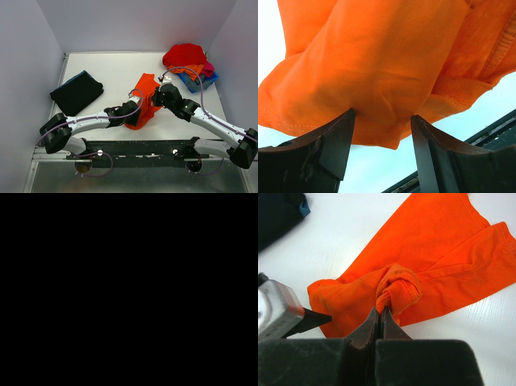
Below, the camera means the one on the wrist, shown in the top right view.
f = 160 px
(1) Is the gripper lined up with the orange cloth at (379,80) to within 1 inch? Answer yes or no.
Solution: no
